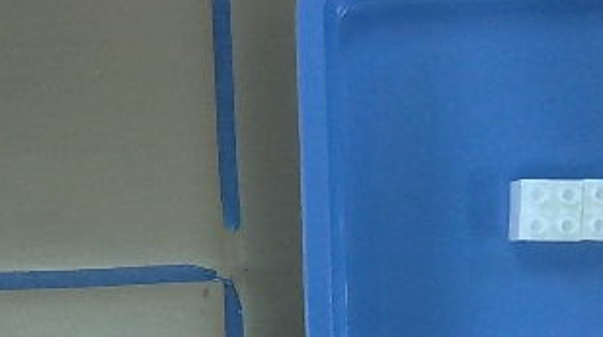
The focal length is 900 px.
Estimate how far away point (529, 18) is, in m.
0.49
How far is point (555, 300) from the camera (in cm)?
49.5
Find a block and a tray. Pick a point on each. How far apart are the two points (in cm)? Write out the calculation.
Block: at (545, 207), depth: about 47.3 cm
Tray: at (467, 65), depth: about 49.2 cm
Difference in the image plane: about 8.7 cm
Depth difference = 49.2 - 47.3 = 1.9 cm
Total distance = sqrt(difference in the image plane^2 + depth difference^2) = sqrt(8.7^2 + 1.9^2) = 8.9 cm
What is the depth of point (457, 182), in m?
0.49
